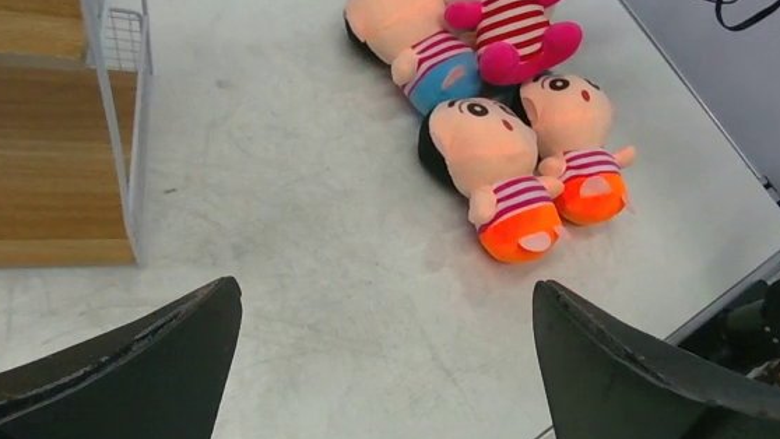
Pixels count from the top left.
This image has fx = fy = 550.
how much further does the gripper need to advance to be level with the wooden board seen at [41, 199]
Report lengths in mm. Return JSON.
=> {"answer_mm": 203}
Say whether the arm needs to shift left or right to align with the wooden board seen at [41, 199]. Return JSON.
=> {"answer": "left"}
